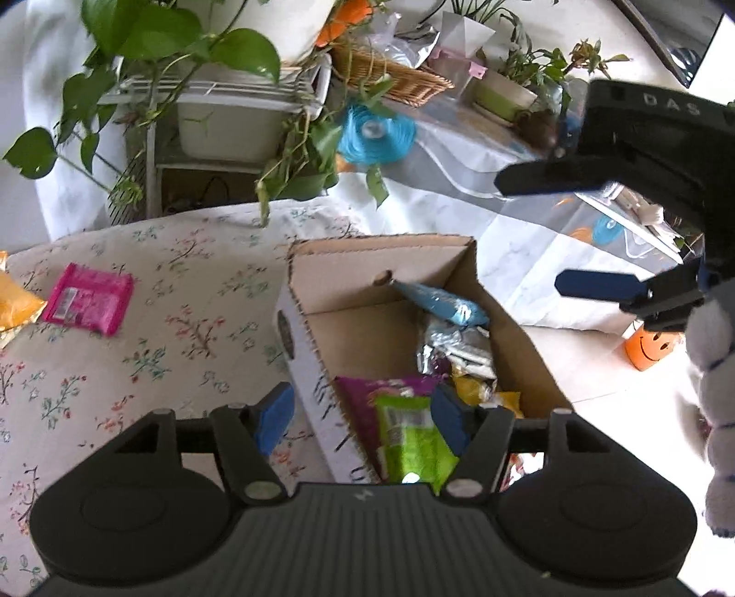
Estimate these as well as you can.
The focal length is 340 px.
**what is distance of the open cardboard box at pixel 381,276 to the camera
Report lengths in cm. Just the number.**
30.3

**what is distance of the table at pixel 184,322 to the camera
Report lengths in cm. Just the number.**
26.7

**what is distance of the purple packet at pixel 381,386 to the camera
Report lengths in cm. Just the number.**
24.1

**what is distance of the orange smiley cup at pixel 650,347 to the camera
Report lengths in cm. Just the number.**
91.7

